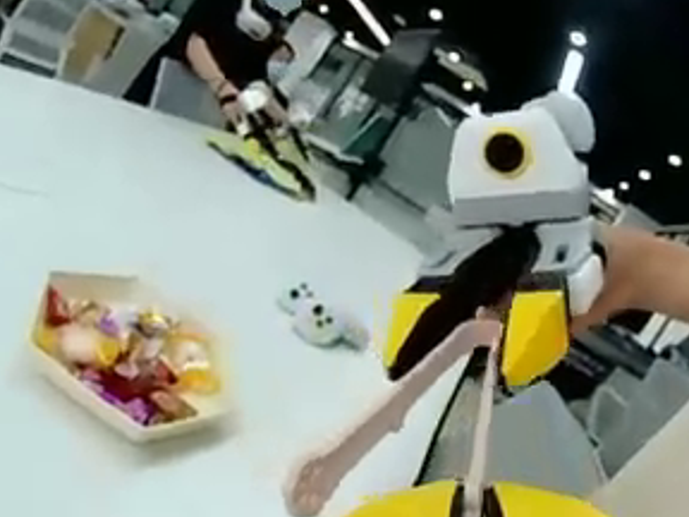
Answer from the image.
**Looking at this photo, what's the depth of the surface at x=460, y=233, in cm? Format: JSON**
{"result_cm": 28.4}

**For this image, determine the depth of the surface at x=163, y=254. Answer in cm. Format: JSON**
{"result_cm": 67.4}

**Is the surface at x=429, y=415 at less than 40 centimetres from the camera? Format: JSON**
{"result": false}

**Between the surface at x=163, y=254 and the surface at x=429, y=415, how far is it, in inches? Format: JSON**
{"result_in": 16.7}

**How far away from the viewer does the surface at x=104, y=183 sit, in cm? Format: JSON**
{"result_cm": 75.3}

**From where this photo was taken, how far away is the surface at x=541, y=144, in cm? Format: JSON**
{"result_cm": 24.7}

